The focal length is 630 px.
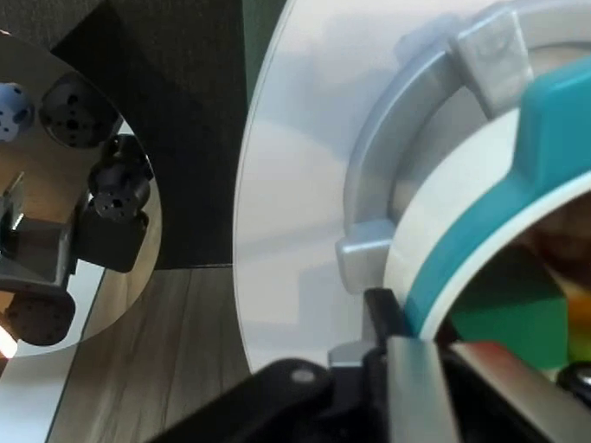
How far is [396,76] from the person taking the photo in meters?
0.198

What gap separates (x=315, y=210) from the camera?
0.710 feet

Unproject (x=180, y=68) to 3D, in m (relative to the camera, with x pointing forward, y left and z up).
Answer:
(1.047, 0.189, 0.250)

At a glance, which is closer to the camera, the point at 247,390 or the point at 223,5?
the point at 247,390

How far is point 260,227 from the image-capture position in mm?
218

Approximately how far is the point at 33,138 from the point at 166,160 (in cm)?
41.6

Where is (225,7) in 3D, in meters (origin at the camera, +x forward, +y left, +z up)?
(1.009, 0.110, 0.336)

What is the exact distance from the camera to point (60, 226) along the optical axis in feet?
2.522

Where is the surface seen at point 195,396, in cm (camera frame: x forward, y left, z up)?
(92.2, 14.6, -25.8)

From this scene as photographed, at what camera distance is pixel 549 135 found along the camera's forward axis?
0.123 metres

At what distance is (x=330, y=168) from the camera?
0.210m

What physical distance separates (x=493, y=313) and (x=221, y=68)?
0.940 m

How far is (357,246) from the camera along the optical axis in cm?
19.8

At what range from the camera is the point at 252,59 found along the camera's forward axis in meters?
0.646

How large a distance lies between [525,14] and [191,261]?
1.076m

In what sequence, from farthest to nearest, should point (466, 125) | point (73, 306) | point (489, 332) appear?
point (73, 306), point (466, 125), point (489, 332)

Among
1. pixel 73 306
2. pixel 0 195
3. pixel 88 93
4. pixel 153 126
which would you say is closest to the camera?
pixel 88 93

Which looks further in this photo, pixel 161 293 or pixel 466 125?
pixel 161 293

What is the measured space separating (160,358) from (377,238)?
0.862m

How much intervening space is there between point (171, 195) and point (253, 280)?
0.950 metres

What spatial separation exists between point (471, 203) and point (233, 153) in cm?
99.4

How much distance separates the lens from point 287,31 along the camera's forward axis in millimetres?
192

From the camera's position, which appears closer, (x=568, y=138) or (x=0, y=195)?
(x=568, y=138)
